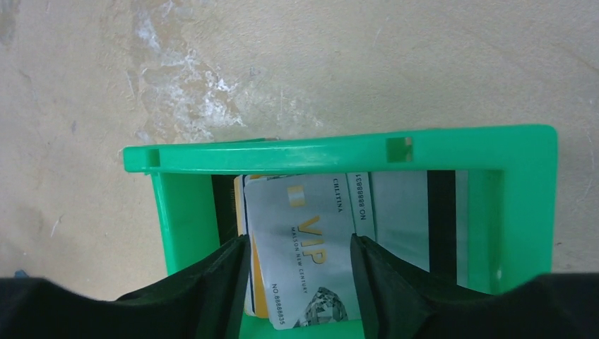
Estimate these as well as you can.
Which sits in front relative to the camera, the point at (x=425, y=34) or the point at (x=227, y=66)? Reply in plain English.
In the depth comparison of the point at (x=425, y=34) and the point at (x=227, y=66), the closer one is the point at (x=425, y=34).
Of the two, the point at (x=257, y=42) and the point at (x=400, y=51), which one is farther back? Reply in plain English.
Given the point at (x=257, y=42) and the point at (x=400, y=51), the farther one from the lens is the point at (x=257, y=42).
the depth at the point at (x=307, y=73)? Reply in plain English.
The distance between the lens and the point at (x=307, y=73) is 16.9 cm.
From the camera's point of view, is the point at (x=349, y=217) or the point at (x=27, y=322) farther away? Reply in plain English.
Ranking the point at (x=27, y=322) and the point at (x=349, y=217) by depth, the farther comes out as the point at (x=349, y=217).
Length of the straight line joining the point at (x=257, y=42) and the point at (x=349, y=217)? Reply in plain English.
The distance from the point at (x=257, y=42) to the point at (x=349, y=217) is 11.3 cm.
Not the pixel distance, the real one: how far is the point at (x=400, y=51) from the point at (x=227, y=66)? Reply in plain English.
The distance from the point at (x=400, y=51) to the point at (x=227, y=66) is 10.2 cm.
If I drew a straight line from the point at (x=425, y=34) to the point at (x=307, y=73), how long would it be? Reply in plain English.
The actual distance between the point at (x=425, y=34) and the point at (x=307, y=73) is close to 6.2 cm.
